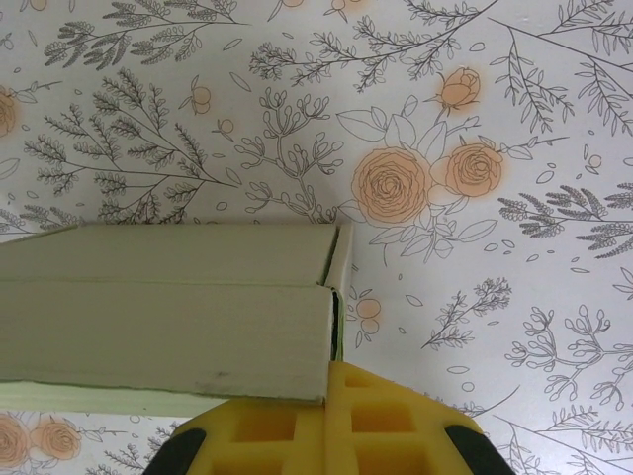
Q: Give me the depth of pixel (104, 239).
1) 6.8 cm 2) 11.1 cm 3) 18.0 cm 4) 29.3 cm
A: 3
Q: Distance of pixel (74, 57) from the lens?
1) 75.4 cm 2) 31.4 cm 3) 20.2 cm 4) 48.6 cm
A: 3
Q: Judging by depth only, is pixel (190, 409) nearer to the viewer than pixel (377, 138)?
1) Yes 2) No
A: 1
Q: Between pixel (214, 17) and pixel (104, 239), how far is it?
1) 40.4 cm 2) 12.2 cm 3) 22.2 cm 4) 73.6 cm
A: 2
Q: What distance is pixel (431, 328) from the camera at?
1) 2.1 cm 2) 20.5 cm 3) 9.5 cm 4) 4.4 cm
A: 2
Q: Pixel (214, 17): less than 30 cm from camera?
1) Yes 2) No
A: 1
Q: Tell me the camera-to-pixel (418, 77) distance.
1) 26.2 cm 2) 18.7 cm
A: 2
